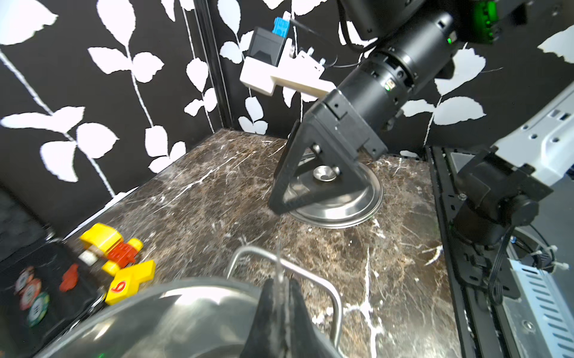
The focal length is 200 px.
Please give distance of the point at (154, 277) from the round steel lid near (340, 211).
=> 0.368m
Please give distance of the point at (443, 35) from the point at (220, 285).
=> 0.249m
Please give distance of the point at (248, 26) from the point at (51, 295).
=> 0.744m
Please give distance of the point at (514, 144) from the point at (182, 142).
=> 0.787m
